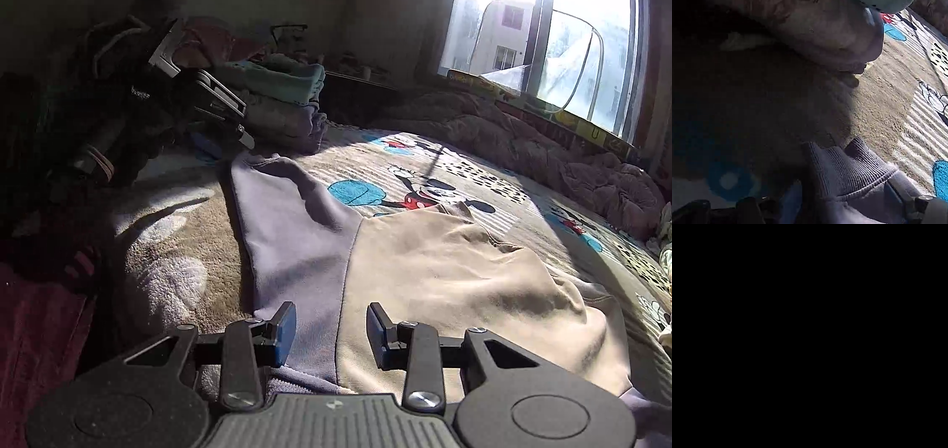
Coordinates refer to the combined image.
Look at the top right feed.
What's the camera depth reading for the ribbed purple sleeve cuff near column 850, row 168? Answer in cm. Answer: about 18.4 cm
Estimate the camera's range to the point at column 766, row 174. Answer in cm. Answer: about 17.8 cm
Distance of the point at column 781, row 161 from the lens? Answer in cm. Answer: about 19.2 cm
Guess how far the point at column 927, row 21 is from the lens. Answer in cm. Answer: about 115.7 cm
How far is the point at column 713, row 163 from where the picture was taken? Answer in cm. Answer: about 16.3 cm
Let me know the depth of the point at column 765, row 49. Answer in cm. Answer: about 28.9 cm
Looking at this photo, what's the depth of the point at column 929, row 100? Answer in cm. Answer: about 42.9 cm
